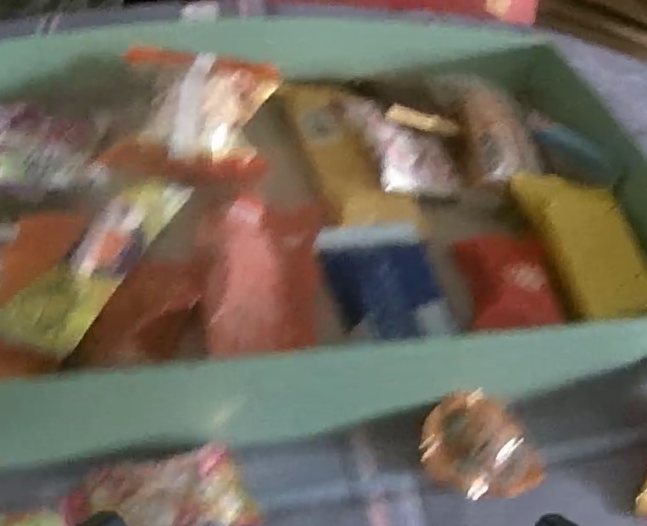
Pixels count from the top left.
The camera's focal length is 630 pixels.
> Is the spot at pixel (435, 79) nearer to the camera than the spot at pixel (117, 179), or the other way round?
the spot at pixel (117, 179)
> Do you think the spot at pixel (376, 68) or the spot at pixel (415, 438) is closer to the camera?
the spot at pixel (415, 438)
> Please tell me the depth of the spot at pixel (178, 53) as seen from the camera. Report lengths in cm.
33.3 centimetres
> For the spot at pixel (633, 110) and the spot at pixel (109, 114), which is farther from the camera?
the spot at pixel (633, 110)
